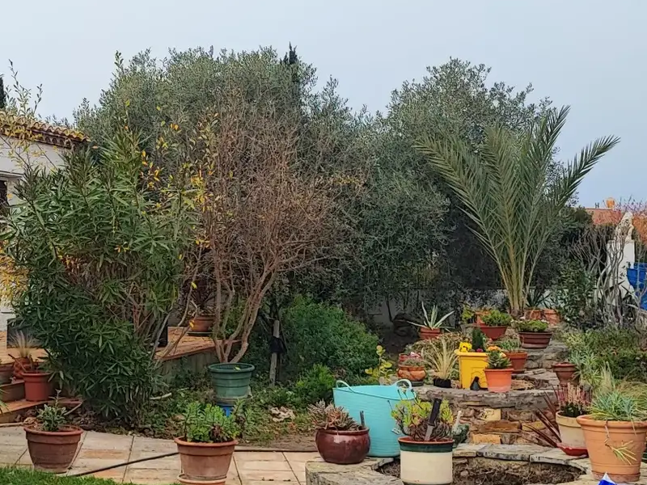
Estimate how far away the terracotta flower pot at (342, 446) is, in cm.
642.6
